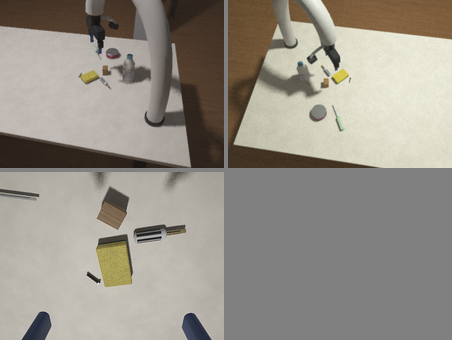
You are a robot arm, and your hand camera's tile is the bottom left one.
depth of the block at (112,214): 9.2 in
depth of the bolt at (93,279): 13.0 in
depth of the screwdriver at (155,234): 10.6 in
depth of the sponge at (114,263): 11.4 in
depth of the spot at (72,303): 14.5 in
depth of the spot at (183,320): 4.3 in
